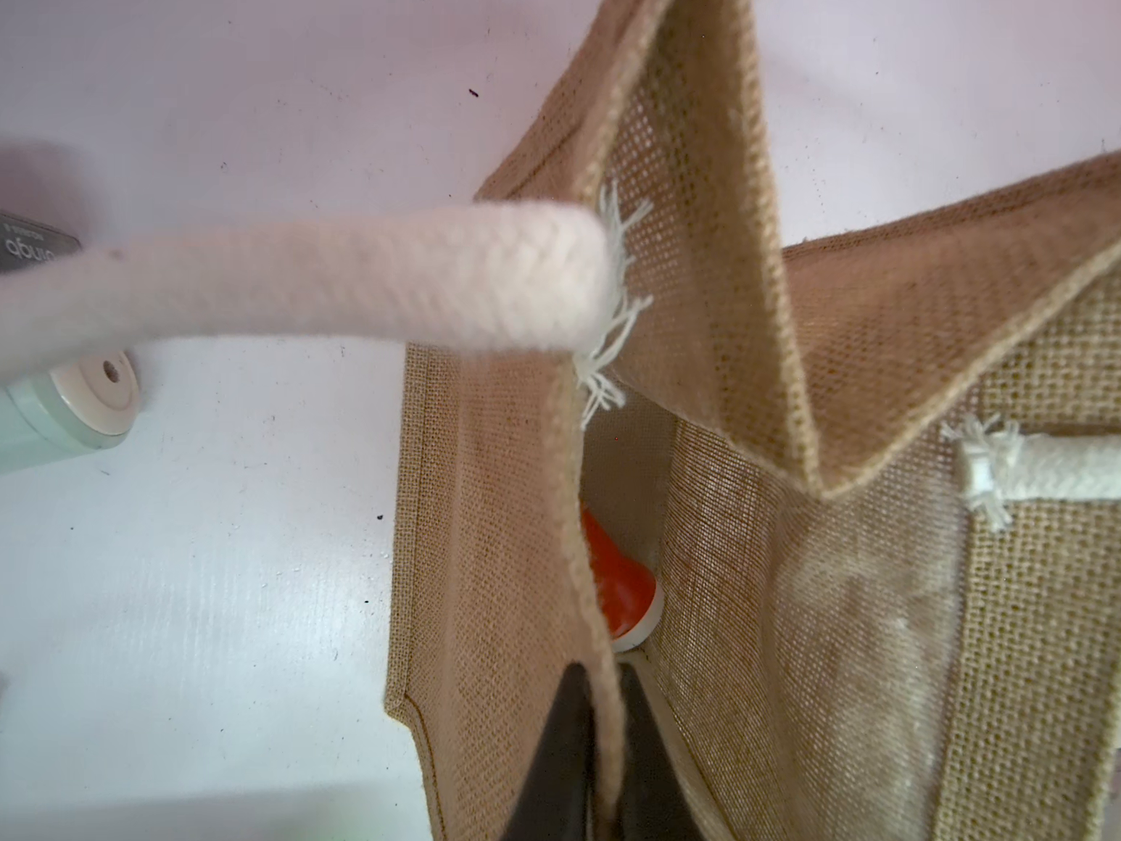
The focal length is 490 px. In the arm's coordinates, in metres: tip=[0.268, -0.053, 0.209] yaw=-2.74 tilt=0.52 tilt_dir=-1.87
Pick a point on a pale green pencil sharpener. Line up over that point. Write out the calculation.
Pale green pencil sharpener: at (65, 412)
Spot straight below the gripper: (476, 487)
Offset right in the image ≈ -0.149 m
Offset up in the image ≈ 0.047 m
Image right, in the arm's axes = (cos(yaw), sin(yaw)) = (cos(-2.74), sin(-2.74)) = (-0.920, -0.391)
Image up, in the arm's axes = (-sin(yaw), cos(yaw)) = (0.391, -0.920)
Move = offset right · image right + offset up · image up = -0.149 · (-0.920, -0.391) + 0.047 · (0.391, -0.920) = (0.155, 0.015) m
Goal = tip + move = (0.268, -0.053) + (0.155, 0.015) = (0.423, -0.038) m
Length of the move = √(0.155² + 0.015²) = 0.156 m
Lined up to begin with (within 0.02 m)? 0.156 ≥ 0.02, so no
